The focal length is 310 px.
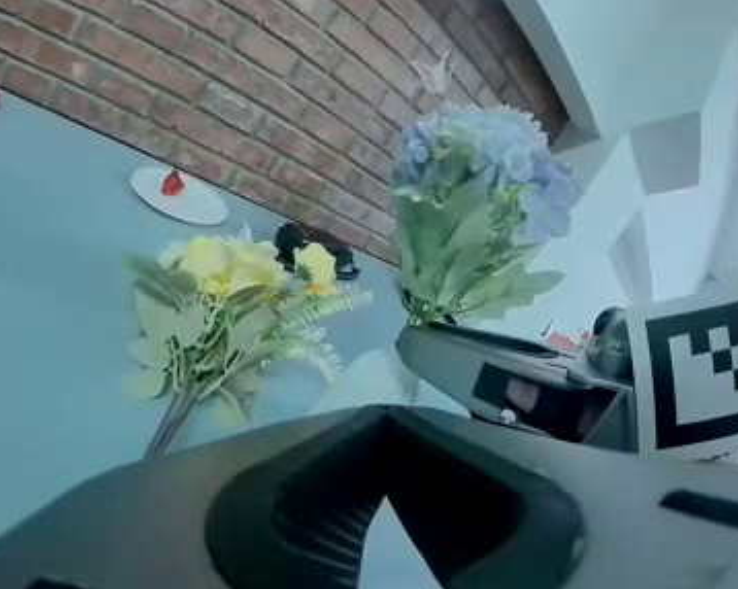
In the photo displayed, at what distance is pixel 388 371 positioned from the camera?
207mm

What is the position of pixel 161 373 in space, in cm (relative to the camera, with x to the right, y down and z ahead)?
(-15.1, 6.1, 20.5)

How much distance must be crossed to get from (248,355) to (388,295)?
1.549 feet

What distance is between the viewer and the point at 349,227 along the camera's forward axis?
28.99 inches

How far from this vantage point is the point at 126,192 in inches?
13.84

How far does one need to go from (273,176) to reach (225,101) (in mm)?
170

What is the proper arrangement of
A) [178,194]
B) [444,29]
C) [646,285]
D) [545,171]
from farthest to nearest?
[646,285]
[444,29]
[178,194]
[545,171]

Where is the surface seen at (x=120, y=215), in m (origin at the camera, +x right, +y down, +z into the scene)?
(-0.304, -0.089, 0.315)

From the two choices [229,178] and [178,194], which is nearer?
[178,194]

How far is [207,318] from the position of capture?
8.06 inches

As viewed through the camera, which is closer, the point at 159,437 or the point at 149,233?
the point at 159,437

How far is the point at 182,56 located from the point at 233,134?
0.17 m

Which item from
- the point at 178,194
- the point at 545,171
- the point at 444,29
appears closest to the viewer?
the point at 545,171

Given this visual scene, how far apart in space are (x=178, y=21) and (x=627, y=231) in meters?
1.89

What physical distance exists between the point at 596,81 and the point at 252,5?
31.82 inches

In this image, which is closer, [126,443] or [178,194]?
[126,443]

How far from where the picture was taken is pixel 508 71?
2.000ft

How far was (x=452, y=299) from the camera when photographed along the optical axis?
184 mm

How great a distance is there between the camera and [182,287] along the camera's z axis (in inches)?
7.95

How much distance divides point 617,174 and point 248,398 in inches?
41.99

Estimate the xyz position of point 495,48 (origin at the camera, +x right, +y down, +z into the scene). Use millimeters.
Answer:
(297, -575, 561)

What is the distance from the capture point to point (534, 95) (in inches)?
26.77

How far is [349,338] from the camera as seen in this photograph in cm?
43.4
